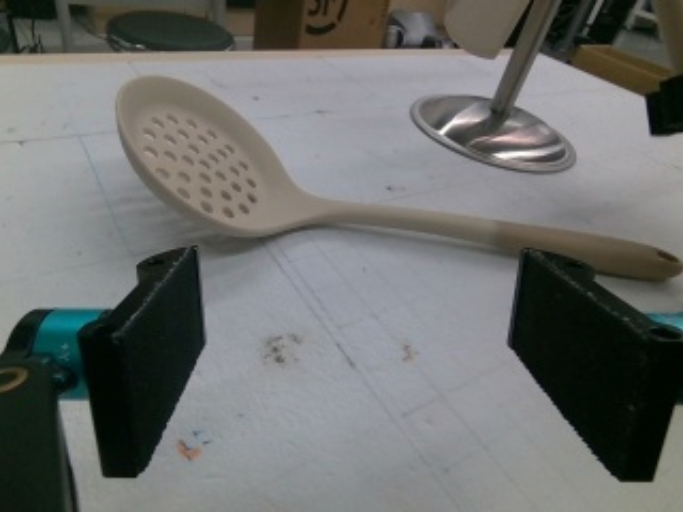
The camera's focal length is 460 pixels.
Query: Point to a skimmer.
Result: (203, 169)
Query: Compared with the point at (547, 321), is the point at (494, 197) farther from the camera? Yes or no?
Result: Yes
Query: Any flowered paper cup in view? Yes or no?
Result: No
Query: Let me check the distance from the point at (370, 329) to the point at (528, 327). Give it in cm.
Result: 11.4
